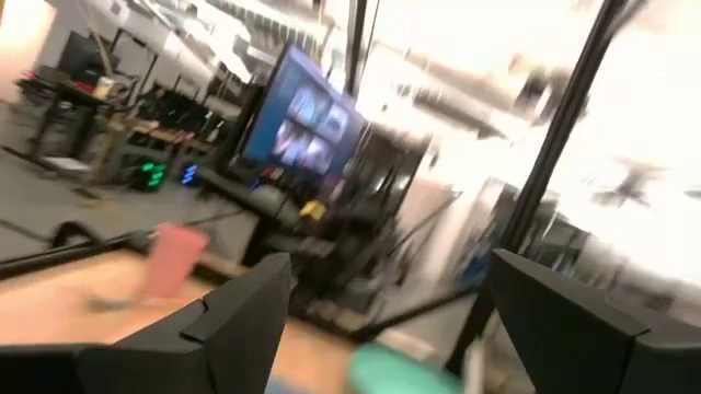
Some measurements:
The actual distance between pixel <180, 72> and pixel <498, 47> is close to thirteen feet.
Pixel <623, 157> lies at roughly twelve feet from the camera.
The distance from the camera to pixel <32, 23> comes out to thirteen feet.
In this image, the depth of pixel <594, 157> is roughly twelve feet.
The distance from the camera to pixel <498, 47> comes out to eleven feet.
Pixel <180, 72> appears at a camera distance of fifteen feet.
